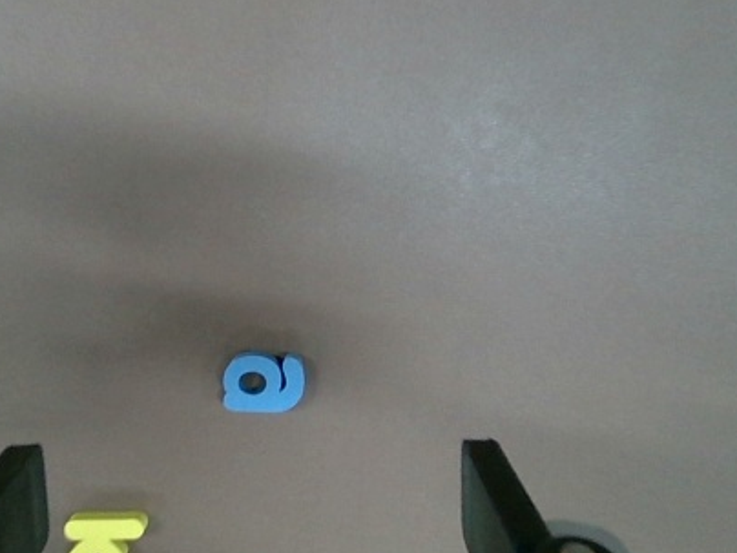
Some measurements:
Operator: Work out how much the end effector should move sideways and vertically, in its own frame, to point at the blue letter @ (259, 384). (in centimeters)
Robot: 0.5 centimeters to the left, 3.4 centimeters down.
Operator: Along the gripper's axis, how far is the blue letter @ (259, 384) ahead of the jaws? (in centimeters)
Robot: 13.0 centimeters.
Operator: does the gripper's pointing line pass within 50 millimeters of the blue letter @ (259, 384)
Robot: Yes.
